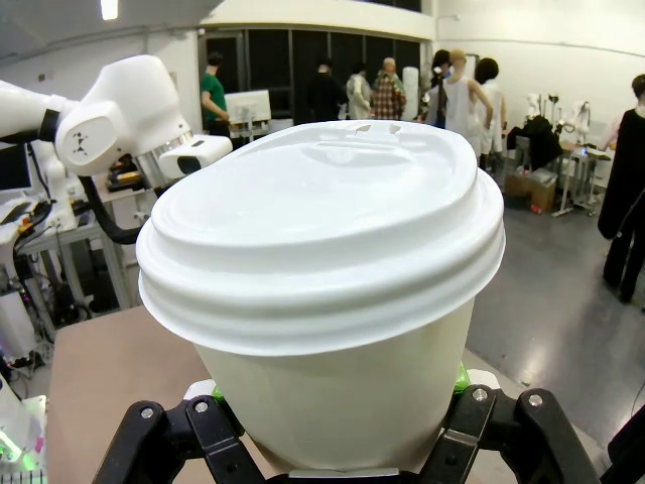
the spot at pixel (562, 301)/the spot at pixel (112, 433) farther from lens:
the spot at pixel (562, 301)
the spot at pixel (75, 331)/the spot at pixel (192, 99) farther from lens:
the spot at pixel (192, 99)
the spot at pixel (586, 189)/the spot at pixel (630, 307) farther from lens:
the spot at pixel (586, 189)
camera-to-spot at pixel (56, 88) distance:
4.25 meters
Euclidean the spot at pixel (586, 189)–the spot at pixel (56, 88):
7.93 meters
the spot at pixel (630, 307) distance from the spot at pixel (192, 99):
6.38 meters
